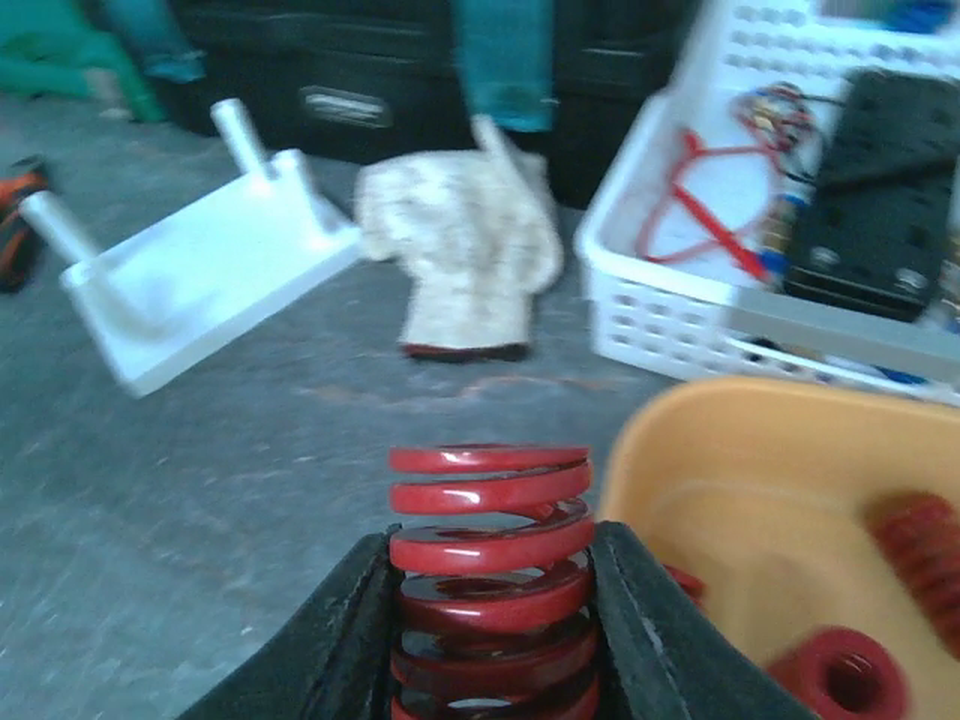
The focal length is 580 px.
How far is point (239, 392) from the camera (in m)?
0.318
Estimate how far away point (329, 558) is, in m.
0.260
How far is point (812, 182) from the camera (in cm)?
31.8
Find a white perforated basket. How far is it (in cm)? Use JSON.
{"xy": [684, 321], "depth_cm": 24.8}
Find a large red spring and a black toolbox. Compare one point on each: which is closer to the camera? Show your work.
Large red spring: pixel (498, 641), depth ≈ 7.7 cm
Black toolbox: pixel (351, 81), depth ≈ 34.9 cm
Depths: 7.7 < 34.9
Closer to the camera: large red spring
